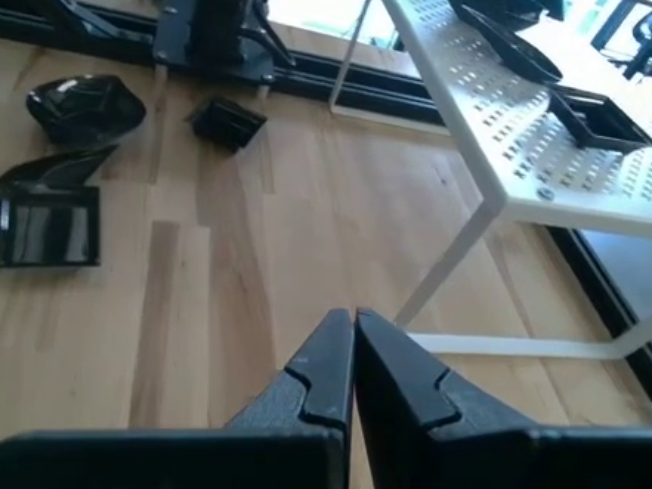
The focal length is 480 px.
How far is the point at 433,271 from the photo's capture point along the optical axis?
0.304m

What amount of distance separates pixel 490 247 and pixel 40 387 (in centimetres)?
39.2

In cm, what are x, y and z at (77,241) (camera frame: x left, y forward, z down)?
(16.5, 31.3, -0.2)

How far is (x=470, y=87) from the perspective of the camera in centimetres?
32.5

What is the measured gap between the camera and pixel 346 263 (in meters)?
0.397

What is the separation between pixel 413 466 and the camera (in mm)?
64

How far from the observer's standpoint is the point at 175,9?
1.742ft

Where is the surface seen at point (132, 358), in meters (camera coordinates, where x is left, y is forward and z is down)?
(0.117, 0.286, 0.069)

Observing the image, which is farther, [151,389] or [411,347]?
[151,389]

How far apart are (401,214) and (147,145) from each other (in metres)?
0.241

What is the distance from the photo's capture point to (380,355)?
0.266 ft

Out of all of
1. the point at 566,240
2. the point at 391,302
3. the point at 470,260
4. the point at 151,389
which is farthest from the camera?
the point at 566,240

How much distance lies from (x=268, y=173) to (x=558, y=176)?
0.249 meters

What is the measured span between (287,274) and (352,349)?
28.8 centimetres

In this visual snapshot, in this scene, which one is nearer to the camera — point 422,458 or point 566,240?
point 422,458

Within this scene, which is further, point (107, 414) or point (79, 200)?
point (79, 200)

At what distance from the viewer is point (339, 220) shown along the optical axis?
42.9 centimetres

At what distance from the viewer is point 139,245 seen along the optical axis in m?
0.342

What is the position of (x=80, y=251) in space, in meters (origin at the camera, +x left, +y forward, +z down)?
(0.161, 0.310, 0.005)

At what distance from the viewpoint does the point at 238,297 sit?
13.38 inches

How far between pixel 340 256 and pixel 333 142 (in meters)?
0.160

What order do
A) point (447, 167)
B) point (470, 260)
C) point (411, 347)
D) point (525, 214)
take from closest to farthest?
point (411, 347) → point (525, 214) → point (470, 260) → point (447, 167)

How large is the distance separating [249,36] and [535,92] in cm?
29.8
